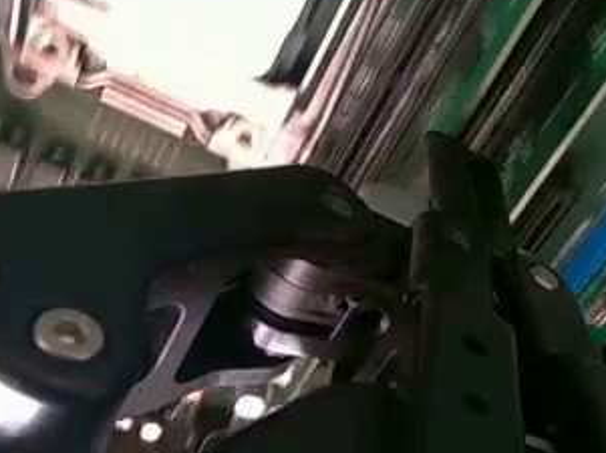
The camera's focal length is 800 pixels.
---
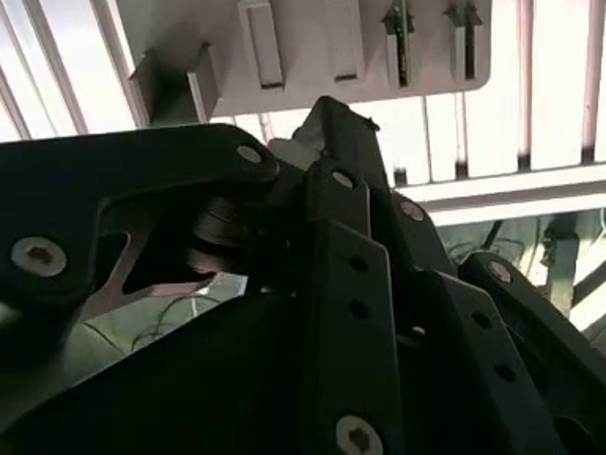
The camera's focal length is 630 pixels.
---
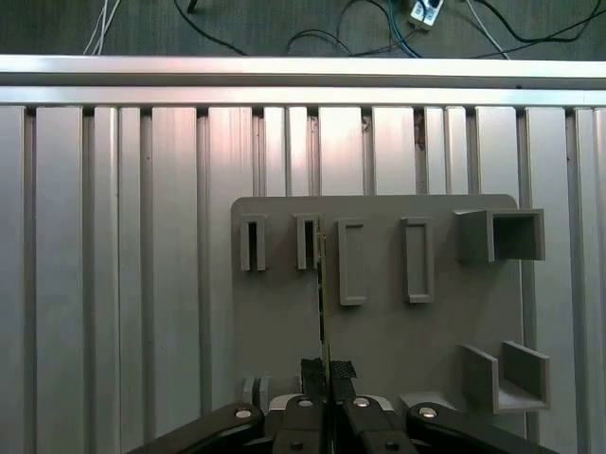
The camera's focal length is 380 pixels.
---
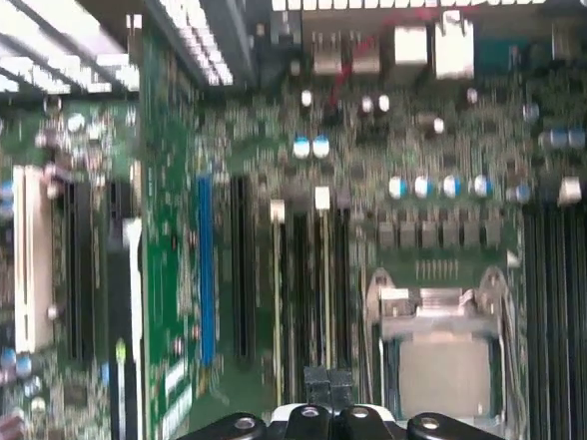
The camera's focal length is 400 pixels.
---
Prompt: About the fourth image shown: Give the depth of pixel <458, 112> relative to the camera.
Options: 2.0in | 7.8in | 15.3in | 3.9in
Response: 7.8in

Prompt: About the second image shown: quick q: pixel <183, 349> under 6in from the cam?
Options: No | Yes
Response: Yes

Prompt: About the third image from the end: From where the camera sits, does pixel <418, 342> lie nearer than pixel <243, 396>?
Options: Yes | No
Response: No

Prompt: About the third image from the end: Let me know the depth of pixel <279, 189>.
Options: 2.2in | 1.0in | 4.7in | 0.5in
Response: 4.7in

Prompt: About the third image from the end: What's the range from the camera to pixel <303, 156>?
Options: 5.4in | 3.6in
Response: 5.4in

